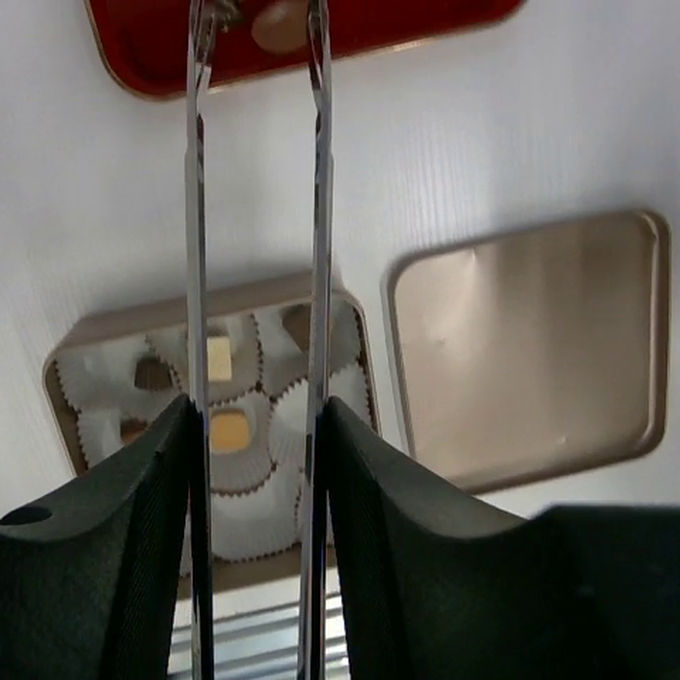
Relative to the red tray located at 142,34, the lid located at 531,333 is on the right in the image.
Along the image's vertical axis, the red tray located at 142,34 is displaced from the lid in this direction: up.
